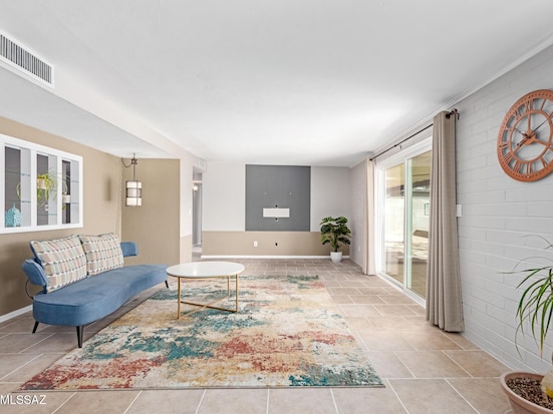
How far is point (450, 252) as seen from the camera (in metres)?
3.19

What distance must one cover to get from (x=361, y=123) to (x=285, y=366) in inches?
124

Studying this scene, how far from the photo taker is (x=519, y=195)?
2.43m

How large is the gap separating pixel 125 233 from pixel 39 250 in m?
2.71

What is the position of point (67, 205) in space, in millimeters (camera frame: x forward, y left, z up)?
(4612, 3063, 17)

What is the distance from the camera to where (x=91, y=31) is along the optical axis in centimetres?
207

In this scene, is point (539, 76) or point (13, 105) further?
point (13, 105)

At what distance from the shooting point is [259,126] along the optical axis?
14.4 ft

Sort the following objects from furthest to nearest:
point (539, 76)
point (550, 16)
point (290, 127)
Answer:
1. point (290, 127)
2. point (539, 76)
3. point (550, 16)

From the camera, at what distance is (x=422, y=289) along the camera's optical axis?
173 inches

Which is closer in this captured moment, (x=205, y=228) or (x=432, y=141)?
(x=432, y=141)

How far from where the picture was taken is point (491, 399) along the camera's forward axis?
211 centimetres

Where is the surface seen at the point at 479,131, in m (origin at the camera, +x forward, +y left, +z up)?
(2.90, -1.92, 0.71)

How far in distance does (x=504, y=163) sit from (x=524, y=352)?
149 centimetres

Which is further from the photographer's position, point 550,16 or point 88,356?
point 88,356

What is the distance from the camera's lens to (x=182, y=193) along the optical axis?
603 cm

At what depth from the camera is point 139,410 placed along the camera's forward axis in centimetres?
202

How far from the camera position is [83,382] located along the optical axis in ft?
7.63

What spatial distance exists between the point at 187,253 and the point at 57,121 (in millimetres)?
3463

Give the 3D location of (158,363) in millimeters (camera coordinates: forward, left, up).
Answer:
(2598, 979, -1295)

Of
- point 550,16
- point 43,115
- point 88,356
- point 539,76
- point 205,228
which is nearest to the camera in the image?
point 550,16

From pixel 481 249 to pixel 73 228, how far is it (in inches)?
207

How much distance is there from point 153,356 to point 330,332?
5.59 ft
